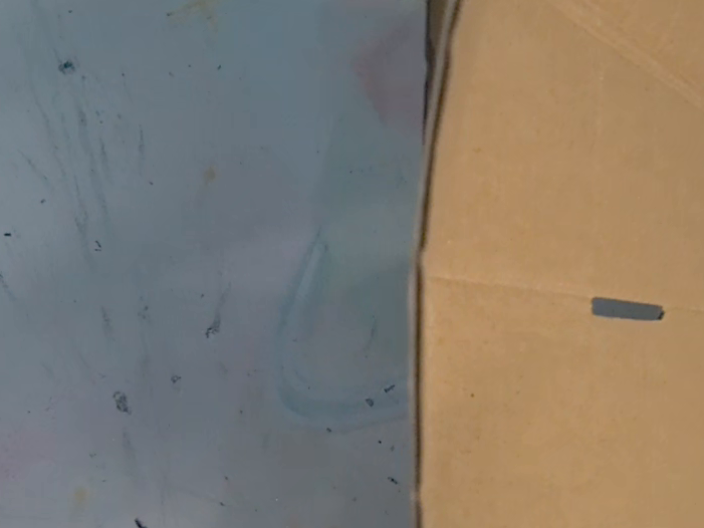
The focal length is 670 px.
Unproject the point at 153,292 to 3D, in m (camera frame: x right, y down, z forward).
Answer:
(-0.076, 0.013, 0.274)

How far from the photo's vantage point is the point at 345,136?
0.986ft

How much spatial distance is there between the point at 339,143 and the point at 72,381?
0.137 m

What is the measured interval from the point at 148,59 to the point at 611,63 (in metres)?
0.222

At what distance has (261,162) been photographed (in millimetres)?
296

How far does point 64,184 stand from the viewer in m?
0.293

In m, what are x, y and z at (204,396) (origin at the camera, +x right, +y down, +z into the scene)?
(-0.055, 0.049, 0.258)

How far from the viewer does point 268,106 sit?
12.05 inches

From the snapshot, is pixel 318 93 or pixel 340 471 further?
pixel 318 93

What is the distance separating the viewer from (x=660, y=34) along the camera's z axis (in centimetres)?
15.5

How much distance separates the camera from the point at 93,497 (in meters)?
0.244

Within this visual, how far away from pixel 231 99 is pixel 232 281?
0.076 m

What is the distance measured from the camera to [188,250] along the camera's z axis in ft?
0.922

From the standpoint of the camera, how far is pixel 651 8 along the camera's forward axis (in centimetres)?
15.0

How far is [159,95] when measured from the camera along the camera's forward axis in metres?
0.308

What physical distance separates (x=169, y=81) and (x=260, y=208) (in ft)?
0.216

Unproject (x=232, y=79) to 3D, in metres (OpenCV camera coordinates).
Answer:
(-0.048, -0.067, 0.311)

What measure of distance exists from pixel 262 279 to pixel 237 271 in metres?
0.010

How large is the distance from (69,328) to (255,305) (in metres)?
0.070
